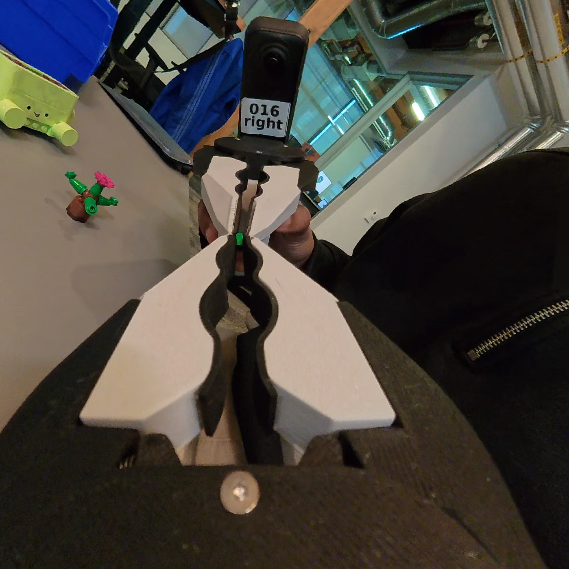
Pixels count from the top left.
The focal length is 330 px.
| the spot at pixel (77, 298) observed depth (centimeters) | 18 |
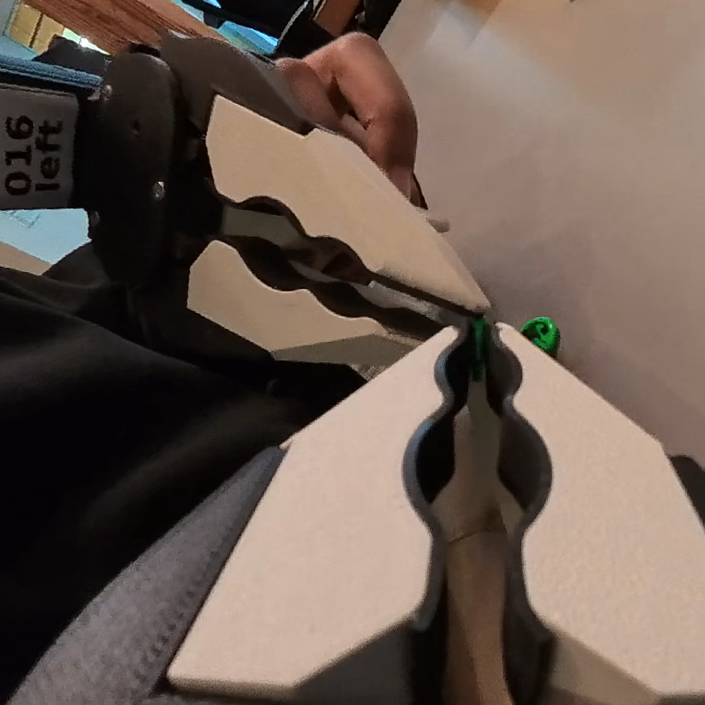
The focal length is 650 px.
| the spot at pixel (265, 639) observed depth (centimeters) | 7 |
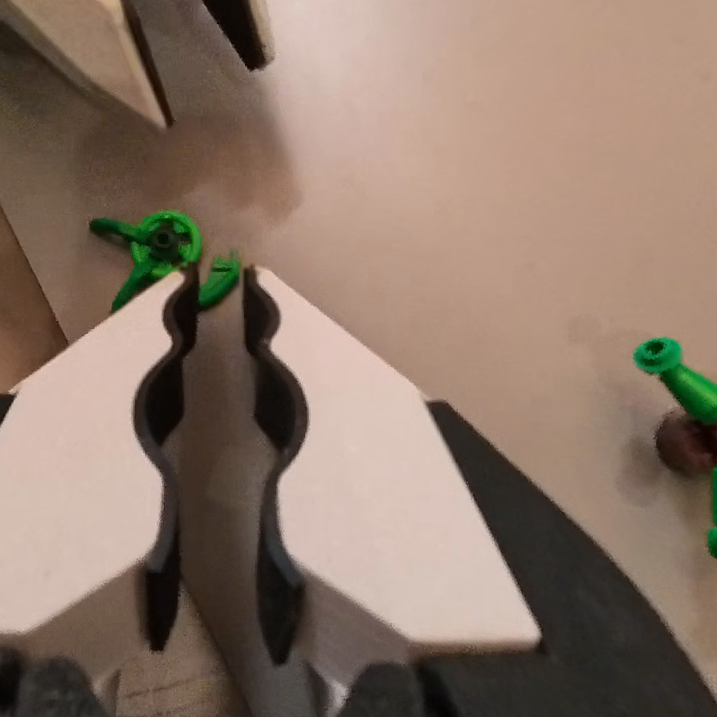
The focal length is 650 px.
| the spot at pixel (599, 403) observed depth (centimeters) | 16 |
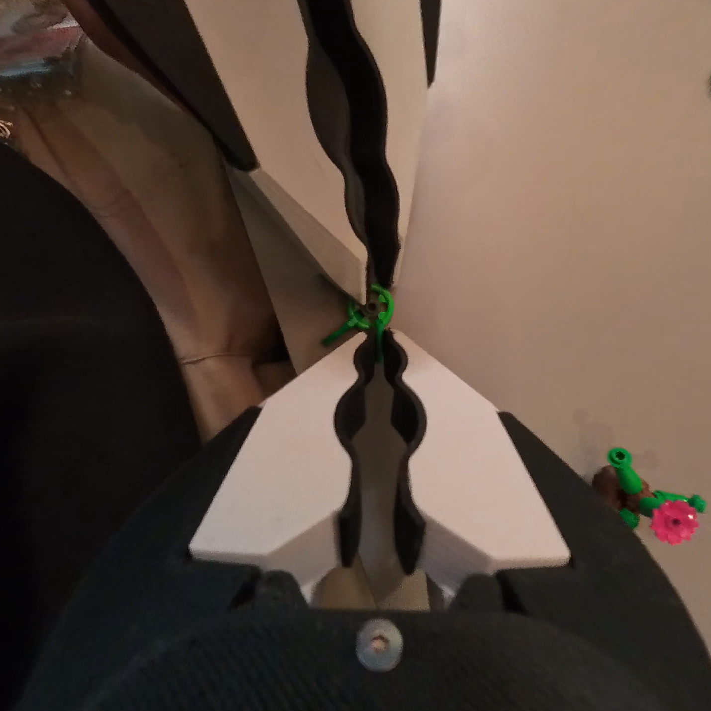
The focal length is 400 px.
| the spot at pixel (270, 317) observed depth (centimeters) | 18 |
